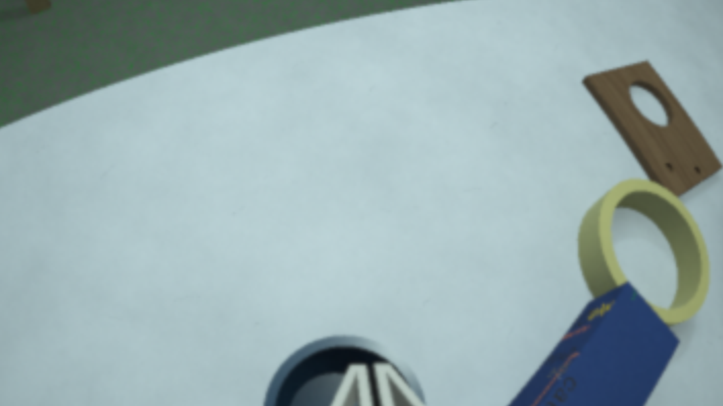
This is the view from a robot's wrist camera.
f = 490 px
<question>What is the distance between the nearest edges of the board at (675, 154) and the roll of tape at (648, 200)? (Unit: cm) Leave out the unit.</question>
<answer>1.4</answer>
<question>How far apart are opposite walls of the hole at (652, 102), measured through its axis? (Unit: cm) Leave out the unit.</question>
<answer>4.4</answer>
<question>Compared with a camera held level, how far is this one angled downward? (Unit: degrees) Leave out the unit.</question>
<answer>61</answer>
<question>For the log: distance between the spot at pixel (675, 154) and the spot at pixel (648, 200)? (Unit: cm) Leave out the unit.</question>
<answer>7.0</answer>
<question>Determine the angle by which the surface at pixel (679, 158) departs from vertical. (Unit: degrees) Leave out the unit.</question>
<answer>89</answer>
